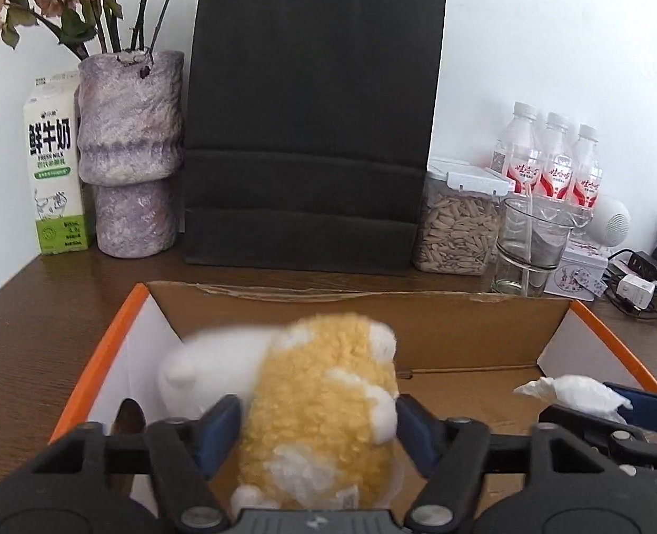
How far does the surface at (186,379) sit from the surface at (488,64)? 20.8 inches
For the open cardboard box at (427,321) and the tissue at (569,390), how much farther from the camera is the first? 4.7 inches
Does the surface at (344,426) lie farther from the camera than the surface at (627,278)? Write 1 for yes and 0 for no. 0
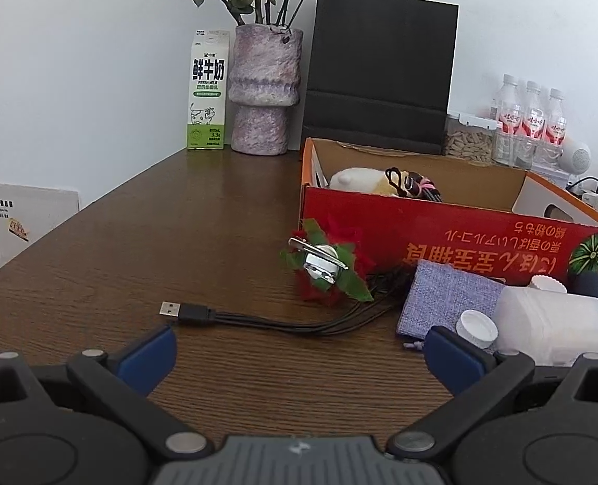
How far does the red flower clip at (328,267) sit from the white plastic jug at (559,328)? 6.3 inches
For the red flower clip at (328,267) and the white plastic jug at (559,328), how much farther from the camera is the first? 2.7 inches
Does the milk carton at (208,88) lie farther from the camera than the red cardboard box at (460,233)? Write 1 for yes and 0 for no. 1
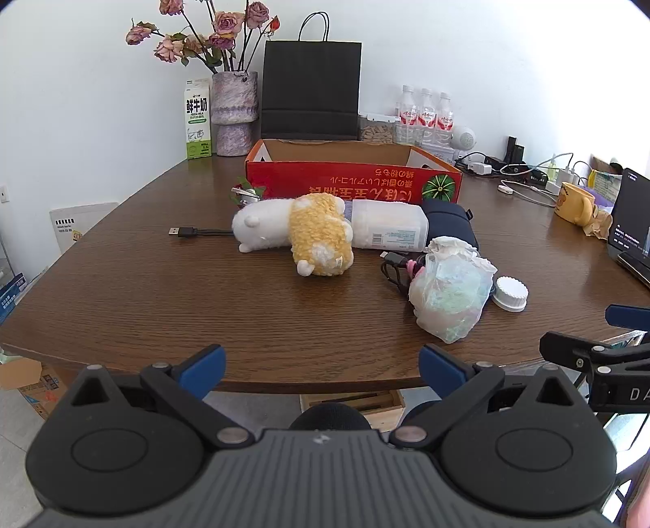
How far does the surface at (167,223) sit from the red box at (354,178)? 10.8 inches
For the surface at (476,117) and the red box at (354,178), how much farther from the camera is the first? 16.0 inches
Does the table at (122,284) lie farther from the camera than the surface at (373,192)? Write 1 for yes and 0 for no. 0
